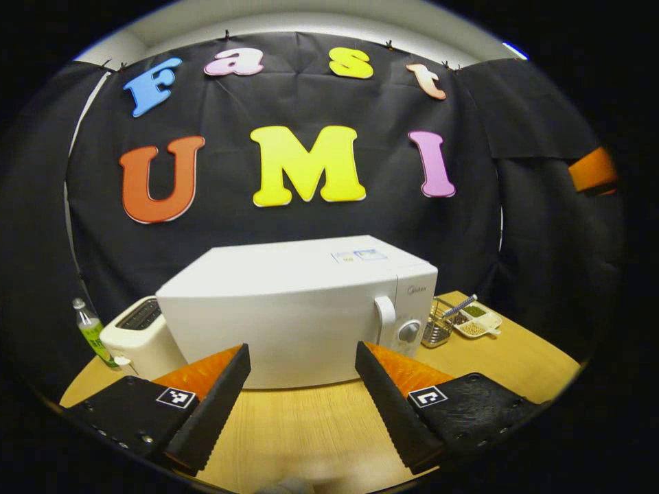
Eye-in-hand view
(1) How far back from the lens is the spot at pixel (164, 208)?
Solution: ~0.484m
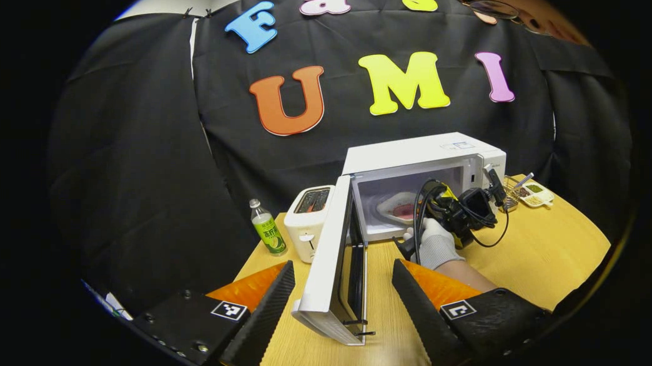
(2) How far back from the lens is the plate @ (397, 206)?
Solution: ~0.551m
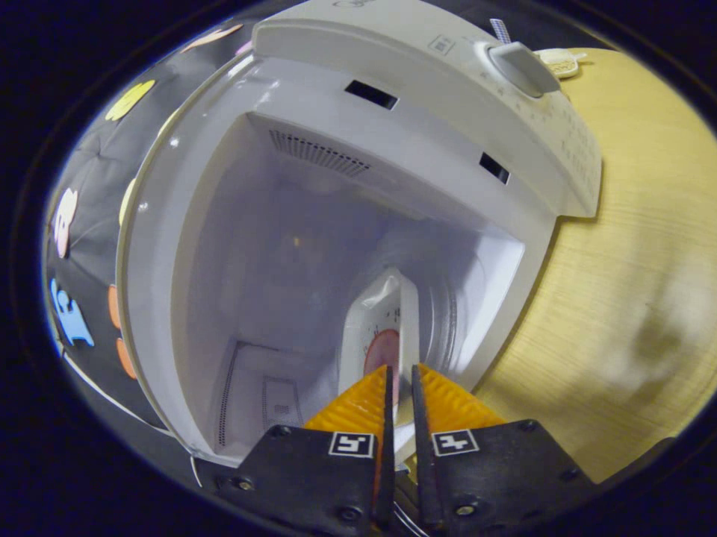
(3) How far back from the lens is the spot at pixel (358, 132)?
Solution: ~0.091m
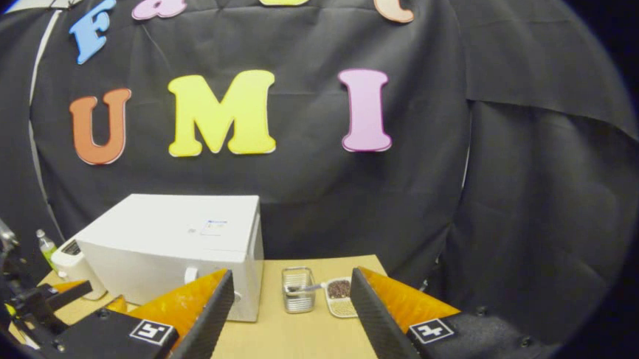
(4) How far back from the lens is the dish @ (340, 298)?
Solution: ~0.538m
